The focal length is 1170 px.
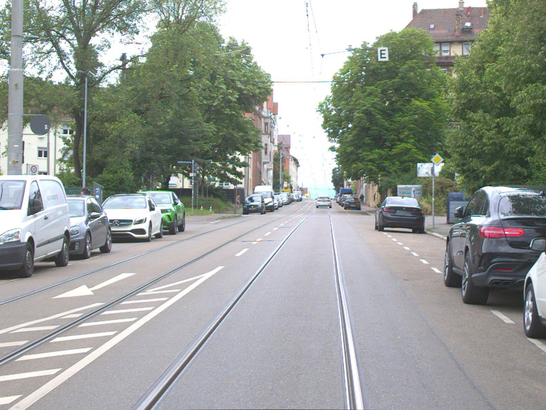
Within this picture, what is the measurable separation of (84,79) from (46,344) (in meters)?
57.4

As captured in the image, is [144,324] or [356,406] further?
[144,324]

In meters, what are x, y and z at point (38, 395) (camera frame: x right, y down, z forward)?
(-1.73, 1.40, 8.65)

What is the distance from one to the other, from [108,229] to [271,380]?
18795mm

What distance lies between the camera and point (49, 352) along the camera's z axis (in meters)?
10.9

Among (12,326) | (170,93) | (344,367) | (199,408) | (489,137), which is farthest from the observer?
(170,93)

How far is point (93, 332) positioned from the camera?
12.3 m

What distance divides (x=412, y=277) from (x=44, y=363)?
11.9m

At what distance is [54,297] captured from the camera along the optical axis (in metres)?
16.2

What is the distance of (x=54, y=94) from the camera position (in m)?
67.1

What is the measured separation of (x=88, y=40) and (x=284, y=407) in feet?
226

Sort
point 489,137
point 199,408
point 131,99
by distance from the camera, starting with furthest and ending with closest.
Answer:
1. point 131,99
2. point 489,137
3. point 199,408

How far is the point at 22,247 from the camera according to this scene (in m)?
20.2

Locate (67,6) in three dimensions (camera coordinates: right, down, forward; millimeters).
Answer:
(-12602, -12087, 71665)

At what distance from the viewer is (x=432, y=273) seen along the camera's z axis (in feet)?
73.0

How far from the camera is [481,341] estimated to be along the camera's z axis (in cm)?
1246

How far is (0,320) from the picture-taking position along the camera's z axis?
44.5 feet

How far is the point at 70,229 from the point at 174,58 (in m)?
44.9

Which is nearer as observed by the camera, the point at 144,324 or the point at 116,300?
the point at 144,324

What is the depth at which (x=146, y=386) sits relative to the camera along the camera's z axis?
900 centimetres

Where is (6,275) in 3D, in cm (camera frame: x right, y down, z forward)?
(-479, 125, 2101)

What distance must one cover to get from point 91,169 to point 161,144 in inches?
209
